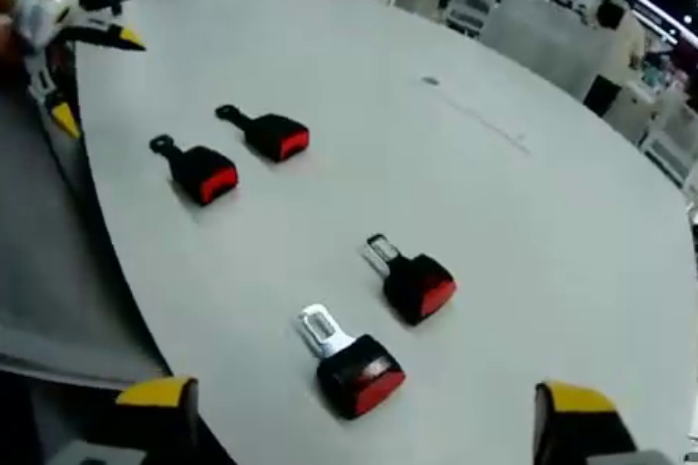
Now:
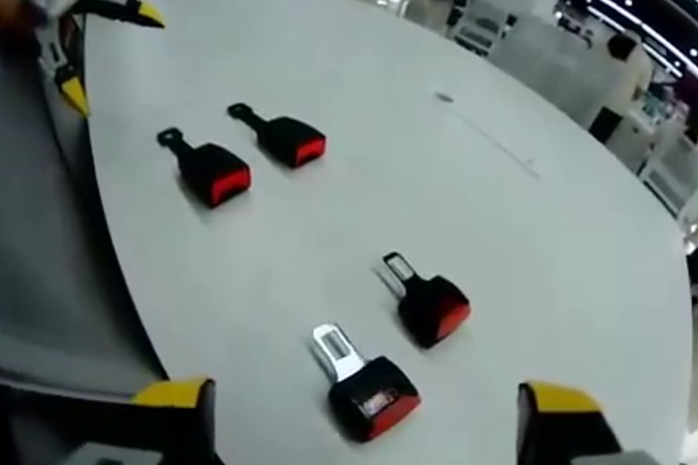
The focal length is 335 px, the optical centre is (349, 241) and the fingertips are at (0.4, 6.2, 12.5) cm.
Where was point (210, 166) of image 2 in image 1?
[199, 167]
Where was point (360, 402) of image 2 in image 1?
[346, 380]
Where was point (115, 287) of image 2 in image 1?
[118, 285]
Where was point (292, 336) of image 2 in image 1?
[280, 319]
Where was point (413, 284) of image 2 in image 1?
[397, 264]
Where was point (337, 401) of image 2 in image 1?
[325, 378]
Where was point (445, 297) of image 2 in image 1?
[429, 275]
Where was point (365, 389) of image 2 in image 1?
[351, 367]
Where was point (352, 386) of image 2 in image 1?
[338, 364]
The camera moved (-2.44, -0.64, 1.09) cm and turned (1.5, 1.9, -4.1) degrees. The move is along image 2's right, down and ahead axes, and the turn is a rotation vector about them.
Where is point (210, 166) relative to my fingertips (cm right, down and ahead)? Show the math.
In image 1: (199, 167)
Lens distortion: too large to triangulate
Estimated depth ≈ 29.0 cm
Right of the camera ≈ -13.1 cm
Down from the camera ≈ -7.1 cm
From the fingertips = (right, down, depth) − fingertips = (-13.1, -7.1, 29.0) − (0.4, 6.2, 12.5) = (-13.5, -13.3, 16.5) cm
Between the fingers? no
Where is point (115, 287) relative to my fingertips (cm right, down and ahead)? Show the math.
In image 1: (118, 285)
Lens distortion: too large to triangulate
Estimated depth ≈ 23.1 cm
Right of the camera ≈ -19.8 cm
Down from the camera ≈ 3.9 cm
From the fingertips = (right, down, depth) − fingertips = (-19.8, 3.9, 23.1) − (0.4, 6.2, 12.5) = (-20.2, -2.3, 10.6) cm
Between the fingers? no
